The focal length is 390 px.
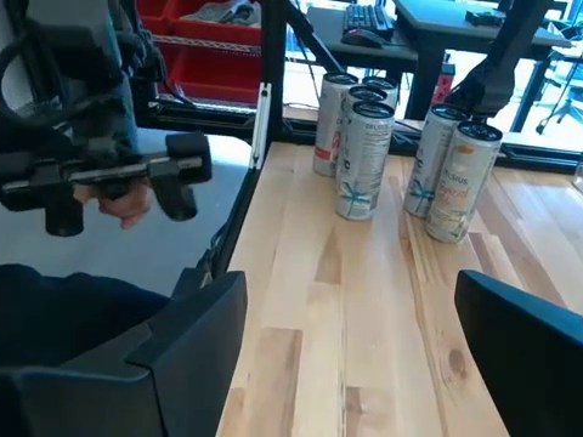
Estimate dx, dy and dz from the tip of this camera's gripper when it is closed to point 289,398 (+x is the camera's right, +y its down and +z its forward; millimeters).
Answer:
(-20, 137, 233)

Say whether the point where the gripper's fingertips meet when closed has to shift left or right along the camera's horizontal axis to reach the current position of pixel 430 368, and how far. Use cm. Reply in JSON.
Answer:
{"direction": "right", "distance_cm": 11.5}

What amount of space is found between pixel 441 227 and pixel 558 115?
339.1 cm

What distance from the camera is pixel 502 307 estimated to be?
0.265ft

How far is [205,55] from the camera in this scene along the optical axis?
2.389m

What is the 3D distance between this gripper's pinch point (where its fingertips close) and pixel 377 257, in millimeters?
399

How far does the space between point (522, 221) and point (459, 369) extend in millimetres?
320

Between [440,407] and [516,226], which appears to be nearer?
[440,407]

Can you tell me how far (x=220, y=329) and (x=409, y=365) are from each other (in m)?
0.335

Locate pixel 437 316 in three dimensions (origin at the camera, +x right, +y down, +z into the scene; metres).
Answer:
(0.161, 0.107, 0.423)

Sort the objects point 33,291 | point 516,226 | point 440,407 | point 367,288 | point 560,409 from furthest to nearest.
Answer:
point 516,226
point 33,291
point 367,288
point 440,407
point 560,409

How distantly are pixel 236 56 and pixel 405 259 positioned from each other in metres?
2.122

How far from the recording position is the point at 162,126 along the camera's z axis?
76.8cm

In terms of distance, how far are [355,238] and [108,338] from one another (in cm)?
31.7

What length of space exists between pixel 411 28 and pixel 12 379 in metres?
1.318

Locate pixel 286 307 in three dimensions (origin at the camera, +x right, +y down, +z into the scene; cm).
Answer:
(-0.5, 9.5, 42.4)

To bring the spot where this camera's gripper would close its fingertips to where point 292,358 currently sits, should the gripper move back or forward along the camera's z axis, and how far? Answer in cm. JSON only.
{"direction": "forward", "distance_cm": 26.5}

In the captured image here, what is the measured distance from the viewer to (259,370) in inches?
14.25

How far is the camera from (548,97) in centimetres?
308.4

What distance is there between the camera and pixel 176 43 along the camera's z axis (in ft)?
7.747

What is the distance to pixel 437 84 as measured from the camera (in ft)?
3.863

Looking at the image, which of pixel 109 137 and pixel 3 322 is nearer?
pixel 109 137

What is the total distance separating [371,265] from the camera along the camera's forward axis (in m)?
0.484

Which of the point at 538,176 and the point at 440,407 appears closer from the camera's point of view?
the point at 440,407

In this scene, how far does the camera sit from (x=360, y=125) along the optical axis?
1.560 feet

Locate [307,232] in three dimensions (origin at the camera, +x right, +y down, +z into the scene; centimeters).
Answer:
(2.3, 1.9, 53.0)

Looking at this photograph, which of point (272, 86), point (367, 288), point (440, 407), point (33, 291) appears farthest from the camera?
point (272, 86)
